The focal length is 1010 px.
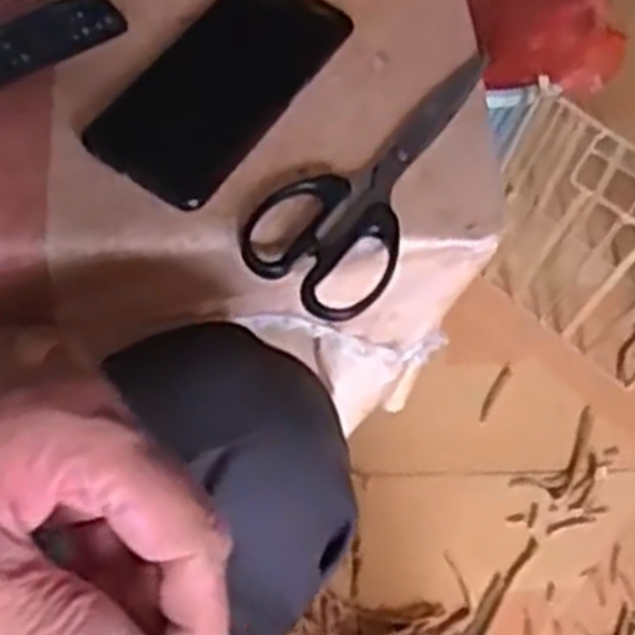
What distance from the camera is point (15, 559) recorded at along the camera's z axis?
0.258 metres

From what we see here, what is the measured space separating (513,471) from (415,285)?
0.427m

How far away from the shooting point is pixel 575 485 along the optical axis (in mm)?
939

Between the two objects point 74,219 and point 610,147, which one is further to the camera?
point 610,147

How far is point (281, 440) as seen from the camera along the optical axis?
428 mm

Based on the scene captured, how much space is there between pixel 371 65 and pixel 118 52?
0.144 metres

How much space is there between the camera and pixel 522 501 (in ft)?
3.033

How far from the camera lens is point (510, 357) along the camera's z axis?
976 millimetres

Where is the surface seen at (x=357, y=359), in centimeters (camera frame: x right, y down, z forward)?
(2.4, 2.4, 60.6)

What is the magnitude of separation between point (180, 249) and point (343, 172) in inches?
3.89

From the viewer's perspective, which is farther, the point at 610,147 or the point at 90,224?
the point at 610,147

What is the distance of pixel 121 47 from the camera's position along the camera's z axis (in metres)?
0.551

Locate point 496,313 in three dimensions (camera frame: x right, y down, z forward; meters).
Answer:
(0.171, -0.005, 0.982)

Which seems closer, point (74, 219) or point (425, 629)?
point (74, 219)

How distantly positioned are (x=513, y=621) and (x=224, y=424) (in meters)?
0.544

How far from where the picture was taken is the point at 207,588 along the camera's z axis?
0.882 ft

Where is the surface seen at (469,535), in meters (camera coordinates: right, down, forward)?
(0.131, 0.185, 0.905)

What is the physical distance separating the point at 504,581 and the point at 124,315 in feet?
1.581

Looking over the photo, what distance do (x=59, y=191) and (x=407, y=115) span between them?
19.5 centimetres

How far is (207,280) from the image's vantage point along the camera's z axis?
0.536 meters

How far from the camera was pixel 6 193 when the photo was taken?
500 millimetres
